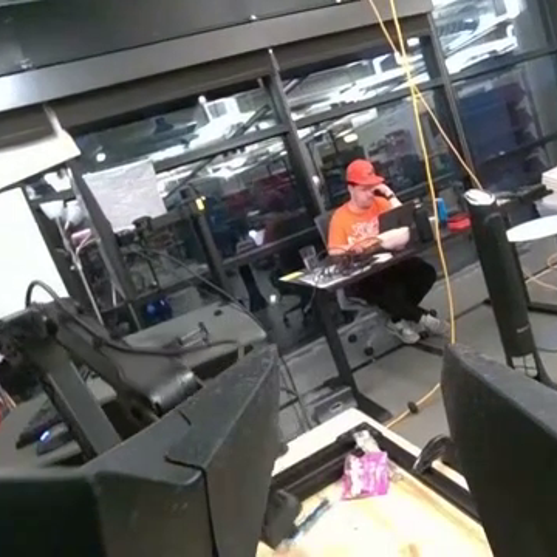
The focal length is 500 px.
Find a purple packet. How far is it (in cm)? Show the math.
Location: (367, 469)
Opposite edges: (344, 475), (389, 475)
Apparent span = 389 - 344 = 45 px
Actual span ≈ 6.9 cm
Depth = focal length · actual span / apparent span = 500 · 6.9 / 45 = 76.7 cm
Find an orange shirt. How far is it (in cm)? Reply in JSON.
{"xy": [353, 226], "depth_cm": 324.3}
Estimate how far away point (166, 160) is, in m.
3.663
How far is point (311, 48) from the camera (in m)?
4.034
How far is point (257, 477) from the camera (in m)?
0.084
